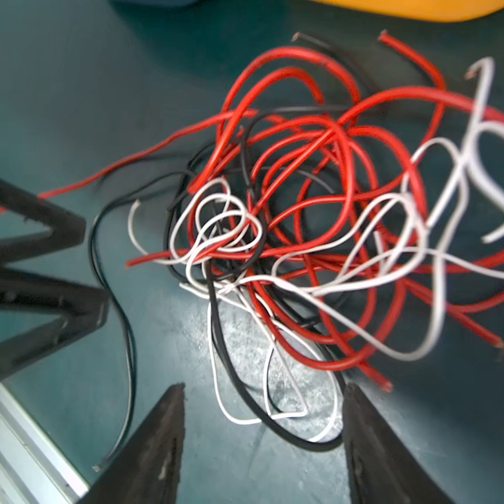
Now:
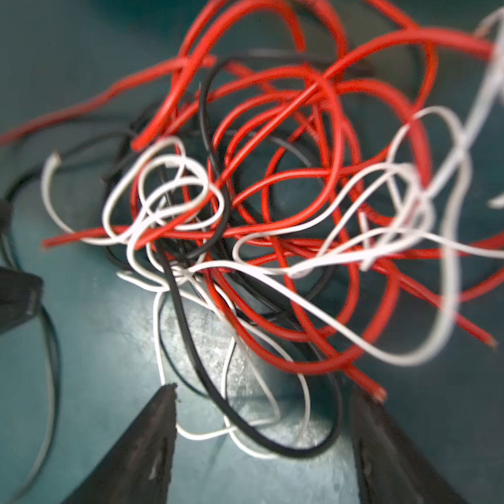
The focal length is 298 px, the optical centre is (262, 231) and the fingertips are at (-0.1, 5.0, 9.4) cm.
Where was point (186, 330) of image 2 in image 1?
[220, 335]
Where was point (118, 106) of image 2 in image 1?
[178, 146]
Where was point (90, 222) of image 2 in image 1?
[159, 245]
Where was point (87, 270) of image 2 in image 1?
[156, 282]
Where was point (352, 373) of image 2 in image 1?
[366, 370]
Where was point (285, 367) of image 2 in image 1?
[312, 365]
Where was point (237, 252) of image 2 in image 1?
[277, 267]
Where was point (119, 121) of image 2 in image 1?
[179, 159]
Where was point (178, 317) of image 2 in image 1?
[215, 324]
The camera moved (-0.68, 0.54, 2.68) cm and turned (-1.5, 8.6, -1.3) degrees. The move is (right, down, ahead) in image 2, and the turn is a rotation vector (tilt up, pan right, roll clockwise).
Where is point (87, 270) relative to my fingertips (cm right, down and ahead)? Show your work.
Match in image 1: (156, 282)
Lens distortion: small
Without the rotation = (156, 282) rotated by (1.5, -8.6, 1.3) degrees = (102, 274)
Parallax in x = 102 - 87 = 15 px
Pixels from centre = 102 - 262 = -160 px
Depth = (focal length · move right - pixels from centre · move ahead) / parallax = (298 · (-0.68) - (-160) · 2.68) / 15 = (-202.64 - (-428.8)) / 15 = 226.16 / 15 = 15.1 cm
Right of the camera = (x - centre x) · depth / focal length = (87 - 262) · 15.1 / 298 = -8.9 cm
Down from the camera = (y - centre y) · depth / focal length = (270 - 231) · 15.1 / 298 = 2.0 cm
Offset = (right, down, depth) - fingertips = (-8.9, 2.0, 15.1) - (-0.1, 5.0, 9.4) = (-8.8, -3.0, 5.7) cm
Between the fingers? no
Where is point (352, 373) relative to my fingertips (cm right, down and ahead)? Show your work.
Match in image 1: (366, 370)
Lens distortion: small
Without the rotation = (366, 370) rotated by (1.5, -8.6, 1.3) degrees = (314, 357)
Parallax in x = 314 - 352 = -38 px
Pixels from centre = 314 - 262 = 52 px
Depth = (focal length · move right - pixels from centre · move ahead) / parallax = (298 · (-0.68) - 52 · 2.68) / (-38) = (-202.64 - 139.36) / (-38) = -342 / (-38) = 9.0 cm
Right of the camera ≈ 2.7 cm
Down from the camera ≈ 4.0 cm
Offset = (right, down, depth) - fingertips = (2.7, 4.0, 9.0) - (-0.1, 5.0, 9.4) = (2.8, -1.0, -0.4) cm
Between the fingers? maybe
